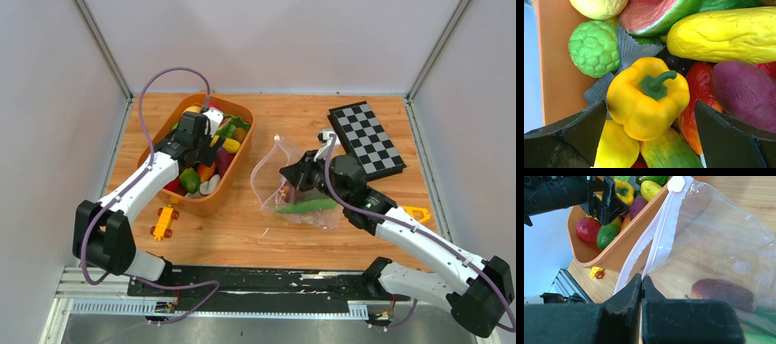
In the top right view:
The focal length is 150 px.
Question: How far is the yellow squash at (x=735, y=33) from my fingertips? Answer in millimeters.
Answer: My estimate: 94 millimeters.

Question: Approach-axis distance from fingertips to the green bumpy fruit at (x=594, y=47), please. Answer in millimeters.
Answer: Looks like 61 millimeters.

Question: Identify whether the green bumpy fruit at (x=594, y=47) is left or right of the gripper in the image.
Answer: I'm going with left.

